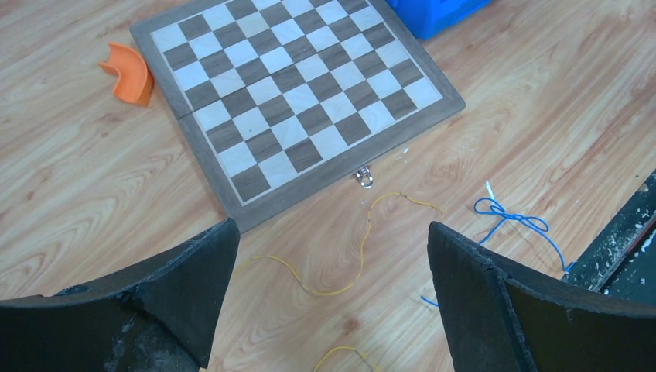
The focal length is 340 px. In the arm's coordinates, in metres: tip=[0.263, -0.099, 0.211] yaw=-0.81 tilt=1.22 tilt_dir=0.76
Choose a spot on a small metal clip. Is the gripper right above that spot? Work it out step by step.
Small metal clip: at (363, 174)
Where the gripper would land: (331, 271)
Offset right in the picture ≈ 0.034 m
Offset up in the picture ≈ 0.103 m
Picture right, in the arm's axes = (cos(yaw), sin(yaw)) = (cos(-0.81), sin(-0.81)) = (0.689, -0.724)
Picture up, in the arm's axes = (-sin(yaw), cos(yaw)) = (0.724, 0.689)
Move = offset right × picture right + offset up × picture up = 0.034 × (0.689, -0.724) + 0.103 × (0.724, 0.689) = (0.098, 0.046) m
Target = tip + move = (0.263, -0.099) + (0.098, 0.046) = (0.361, -0.053) m
Length of the move = √(0.098² + 0.046²) = 0.108 m
Lined up (within 0.02 m)? 0.108 ≥ 0.02, so no
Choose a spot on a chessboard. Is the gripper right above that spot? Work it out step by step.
Chessboard: at (304, 84)
Where the gripper would land: (331, 271)
Offset right in the picture ≈ -0.032 m
Offset up in the picture ≈ 0.202 m
Picture right, in the arm's axes = (cos(yaw), sin(yaw)) = (cos(-0.81), sin(-0.81)) = (0.689, -0.724)
Picture up, in the arm's axes = (-sin(yaw), cos(yaw)) = (0.724, 0.689)
Move = offset right × picture right + offset up × picture up = -0.032 × (0.689, -0.724) + 0.202 × (0.724, 0.689) = (0.124, 0.162) m
Target = tip + move = (0.263, -0.099) + (0.124, 0.162) = (0.387, 0.063) m
Length of the move = √(0.124² + 0.162²) = 0.204 m
Lined up (within 0.02 m)? 0.204 ≥ 0.02, so no
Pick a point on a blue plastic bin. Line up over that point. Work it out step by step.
Blue plastic bin: at (427, 15)
Where the gripper would land: (331, 271)
Offset right in the picture ≈ 0.106 m
Offset up in the picture ≈ 0.277 m
Picture right, in the arm's axes = (cos(yaw), sin(yaw)) = (cos(-0.81), sin(-0.81)) = (0.689, -0.724)
Picture up, in the arm's axes = (-sin(yaw), cos(yaw)) = (0.724, 0.689)
Move = offset right × picture right + offset up × picture up = 0.106 × (0.689, -0.724) + 0.277 × (0.724, 0.689) = (0.274, 0.114) m
Target = tip + move = (0.263, -0.099) + (0.274, 0.114) = (0.537, 0.015) m
Length of the move = √(0.274² + 0.114²) = 0.297 m
Lined up before the move (within 0.02 m)? 0.297 ≥ 0.02, so no
